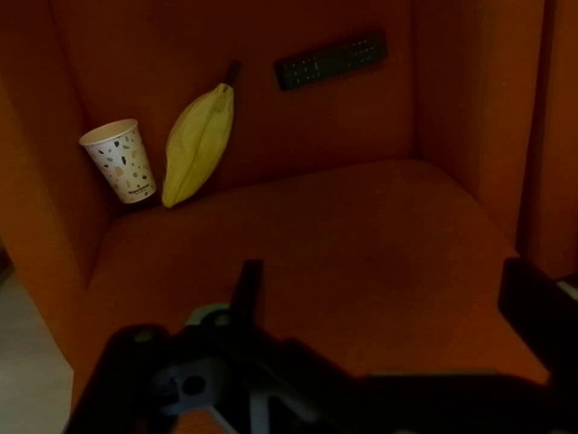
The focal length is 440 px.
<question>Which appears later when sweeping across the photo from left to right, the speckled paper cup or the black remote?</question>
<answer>the black remote</answer>
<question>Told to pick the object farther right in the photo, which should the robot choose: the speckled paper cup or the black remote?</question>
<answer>the black remote</answer>
